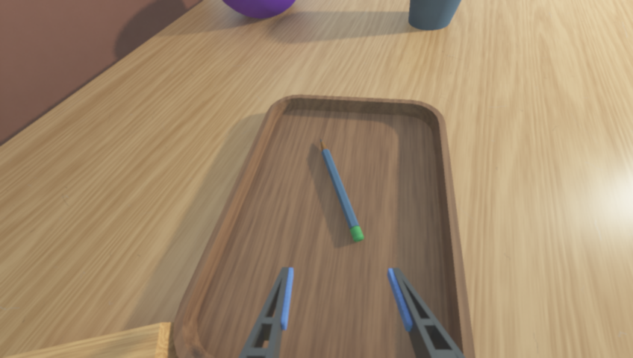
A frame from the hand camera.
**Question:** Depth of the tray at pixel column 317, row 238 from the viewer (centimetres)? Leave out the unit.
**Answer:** 16.4

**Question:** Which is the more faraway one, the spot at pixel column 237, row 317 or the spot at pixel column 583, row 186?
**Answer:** spot at pixel column 583, row 186

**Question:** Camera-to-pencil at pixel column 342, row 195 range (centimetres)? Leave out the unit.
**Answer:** 17.2

